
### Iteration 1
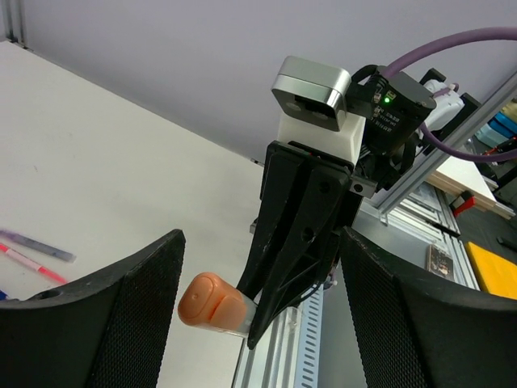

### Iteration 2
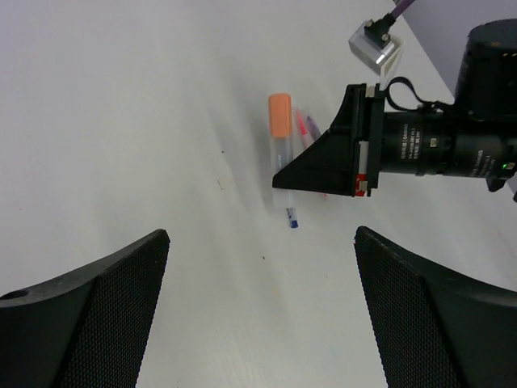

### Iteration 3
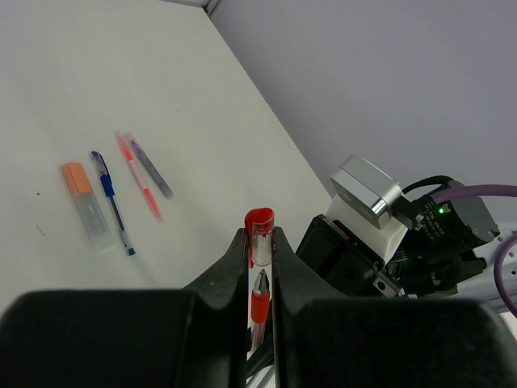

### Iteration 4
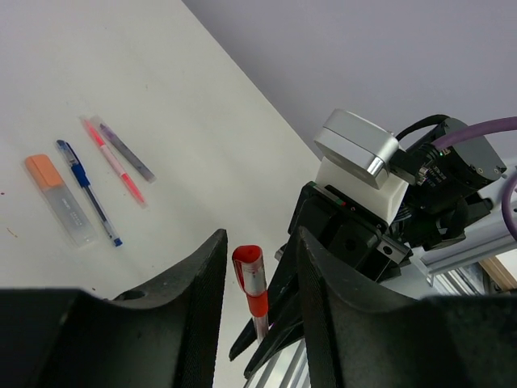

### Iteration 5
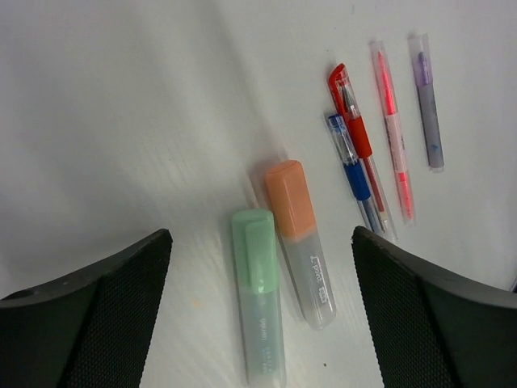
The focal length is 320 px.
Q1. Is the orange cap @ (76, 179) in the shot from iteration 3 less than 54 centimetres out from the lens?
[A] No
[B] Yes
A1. B

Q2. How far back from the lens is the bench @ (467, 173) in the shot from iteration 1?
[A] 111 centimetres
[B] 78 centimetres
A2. A

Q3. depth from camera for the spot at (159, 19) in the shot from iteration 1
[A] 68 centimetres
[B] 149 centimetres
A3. A

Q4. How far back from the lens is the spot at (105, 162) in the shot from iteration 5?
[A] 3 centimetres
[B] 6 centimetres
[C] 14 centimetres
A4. C

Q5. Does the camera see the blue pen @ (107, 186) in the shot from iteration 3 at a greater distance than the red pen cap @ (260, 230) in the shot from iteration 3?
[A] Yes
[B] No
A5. A

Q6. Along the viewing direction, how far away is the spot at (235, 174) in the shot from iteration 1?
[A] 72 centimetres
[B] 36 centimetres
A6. A

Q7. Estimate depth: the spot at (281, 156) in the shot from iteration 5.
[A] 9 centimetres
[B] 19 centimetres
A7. B

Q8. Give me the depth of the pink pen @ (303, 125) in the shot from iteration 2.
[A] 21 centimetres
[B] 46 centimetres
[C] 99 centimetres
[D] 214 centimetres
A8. B

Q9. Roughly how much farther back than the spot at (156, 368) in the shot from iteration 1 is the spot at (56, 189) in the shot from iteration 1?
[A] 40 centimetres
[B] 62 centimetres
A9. A

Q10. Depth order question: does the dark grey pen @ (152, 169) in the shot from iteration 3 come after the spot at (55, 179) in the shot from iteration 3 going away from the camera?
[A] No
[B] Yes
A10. B

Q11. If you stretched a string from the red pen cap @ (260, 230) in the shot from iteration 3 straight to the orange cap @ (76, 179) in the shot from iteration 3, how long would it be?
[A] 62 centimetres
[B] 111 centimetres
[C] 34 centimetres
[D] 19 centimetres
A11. C

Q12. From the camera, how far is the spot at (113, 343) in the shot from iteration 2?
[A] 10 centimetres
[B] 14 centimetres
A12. A

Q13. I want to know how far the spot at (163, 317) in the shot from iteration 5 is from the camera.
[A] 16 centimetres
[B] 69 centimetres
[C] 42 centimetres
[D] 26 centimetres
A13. A

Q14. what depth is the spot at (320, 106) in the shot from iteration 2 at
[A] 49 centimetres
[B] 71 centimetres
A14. A

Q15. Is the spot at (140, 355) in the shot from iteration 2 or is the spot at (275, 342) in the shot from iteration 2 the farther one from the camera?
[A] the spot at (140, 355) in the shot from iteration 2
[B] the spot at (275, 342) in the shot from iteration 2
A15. B

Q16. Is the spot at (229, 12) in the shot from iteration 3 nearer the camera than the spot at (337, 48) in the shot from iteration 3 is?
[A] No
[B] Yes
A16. A

